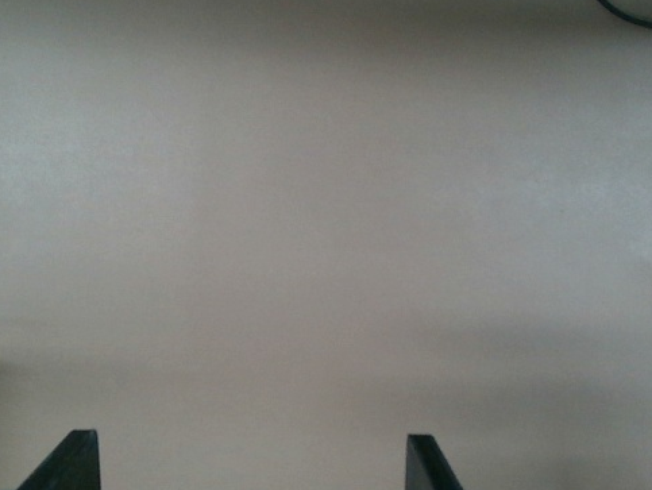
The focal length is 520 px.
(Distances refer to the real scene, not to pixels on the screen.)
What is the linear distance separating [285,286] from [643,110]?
41.2 cm

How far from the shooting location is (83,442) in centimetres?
13.4

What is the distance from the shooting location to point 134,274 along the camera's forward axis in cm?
53.0

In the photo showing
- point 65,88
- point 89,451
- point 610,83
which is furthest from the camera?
point 610,83

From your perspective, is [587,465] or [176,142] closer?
[176,142]

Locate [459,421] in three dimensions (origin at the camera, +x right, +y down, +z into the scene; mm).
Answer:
(141, 187, 558)

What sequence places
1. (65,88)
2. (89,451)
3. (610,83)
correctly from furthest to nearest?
(610,83) → (65,88) → (89,451)

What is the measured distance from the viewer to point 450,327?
21.79 inches

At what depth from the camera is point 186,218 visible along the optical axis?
532mm

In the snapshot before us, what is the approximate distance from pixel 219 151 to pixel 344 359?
0.252m

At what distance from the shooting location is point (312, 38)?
0.534 m

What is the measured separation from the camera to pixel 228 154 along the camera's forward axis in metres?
0.532

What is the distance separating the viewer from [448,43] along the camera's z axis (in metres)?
0.543

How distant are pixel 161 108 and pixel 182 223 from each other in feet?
0.391

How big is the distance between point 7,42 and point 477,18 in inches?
18.91

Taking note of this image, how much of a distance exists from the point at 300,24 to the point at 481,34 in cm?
18.5

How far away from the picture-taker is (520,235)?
555mm

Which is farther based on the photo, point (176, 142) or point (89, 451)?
point (176, 142)

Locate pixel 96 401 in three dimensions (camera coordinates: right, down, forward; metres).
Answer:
(-0.242, 0.166, 0.532)

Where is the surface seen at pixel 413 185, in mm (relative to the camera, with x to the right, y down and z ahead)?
(89, -61, 546)

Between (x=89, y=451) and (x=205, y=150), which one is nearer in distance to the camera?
(x=89, y=451)

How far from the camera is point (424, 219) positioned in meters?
0.548

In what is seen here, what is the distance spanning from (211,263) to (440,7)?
35.1 centimetres
